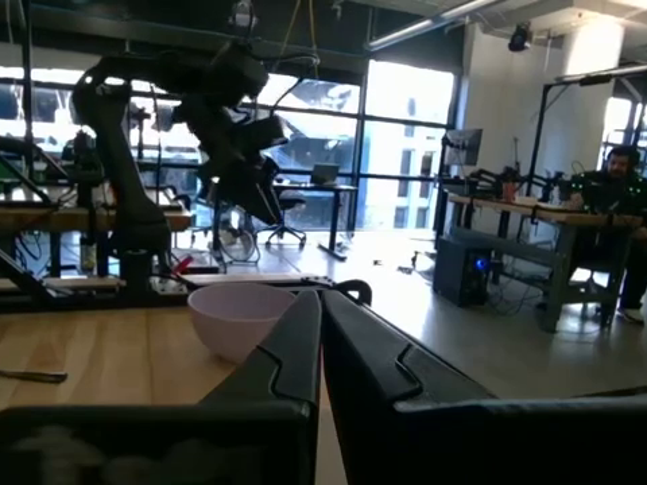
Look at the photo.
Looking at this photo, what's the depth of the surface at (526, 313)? roughly 359 cm
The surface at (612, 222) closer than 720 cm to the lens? yes
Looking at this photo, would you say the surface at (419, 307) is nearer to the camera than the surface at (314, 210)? yes
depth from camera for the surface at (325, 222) roughly 507 cm
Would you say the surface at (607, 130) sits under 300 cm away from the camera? no
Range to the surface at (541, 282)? roughly 340 cm
